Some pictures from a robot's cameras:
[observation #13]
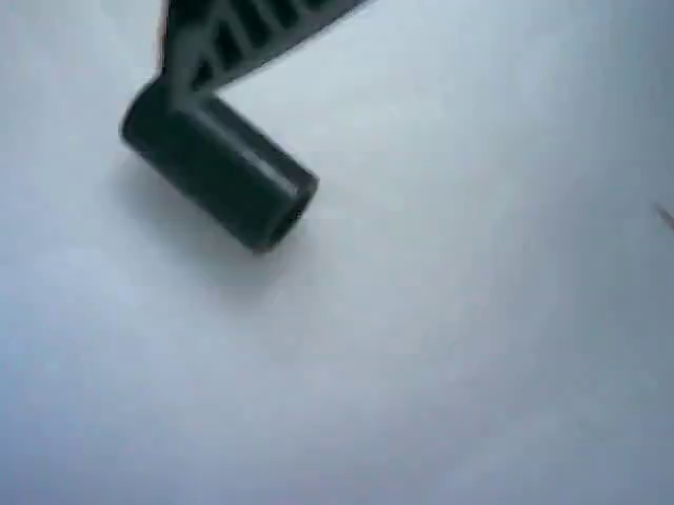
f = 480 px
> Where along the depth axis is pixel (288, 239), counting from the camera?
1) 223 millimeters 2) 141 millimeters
1)
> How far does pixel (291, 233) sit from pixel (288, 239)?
3 millimeters
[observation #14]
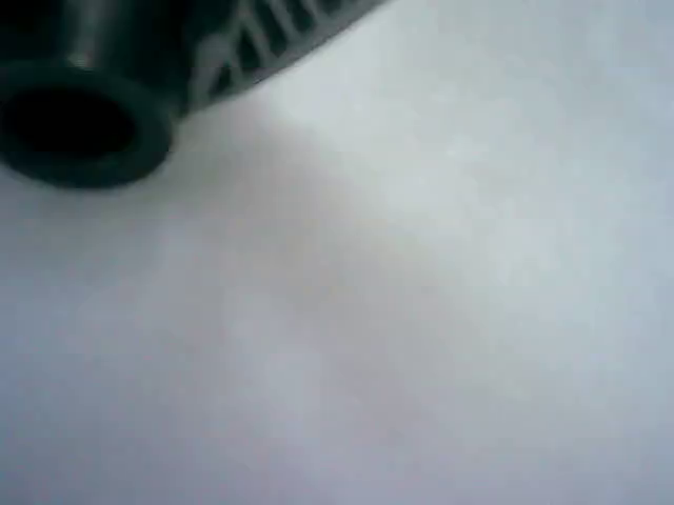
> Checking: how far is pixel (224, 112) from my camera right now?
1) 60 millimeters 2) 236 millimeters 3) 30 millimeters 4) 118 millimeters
4)
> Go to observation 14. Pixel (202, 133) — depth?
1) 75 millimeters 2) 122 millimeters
2)
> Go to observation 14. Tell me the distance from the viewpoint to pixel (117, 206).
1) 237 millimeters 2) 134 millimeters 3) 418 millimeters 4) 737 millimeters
2)
